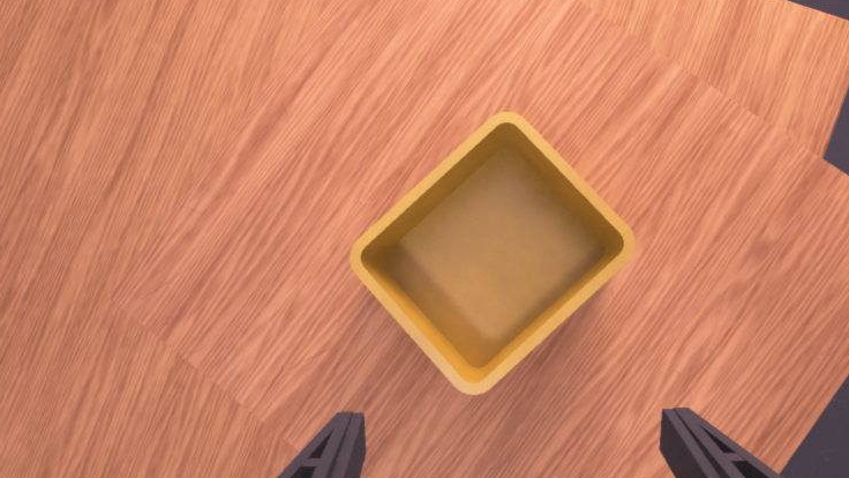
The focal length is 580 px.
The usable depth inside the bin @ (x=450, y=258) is 6 cm.
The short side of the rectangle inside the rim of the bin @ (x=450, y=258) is 10 cm.
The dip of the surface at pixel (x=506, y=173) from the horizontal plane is 0°.
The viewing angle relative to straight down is 9°.
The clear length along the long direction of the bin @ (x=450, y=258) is 12 cm.
